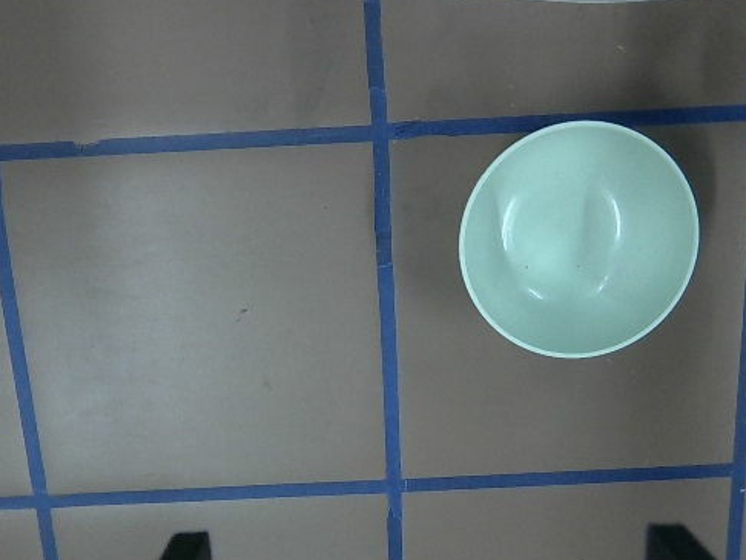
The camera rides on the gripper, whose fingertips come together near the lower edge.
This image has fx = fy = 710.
> Figure out the distance from the fingertips to the green bowl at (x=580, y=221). Answer in millimetres. Digits only.
327
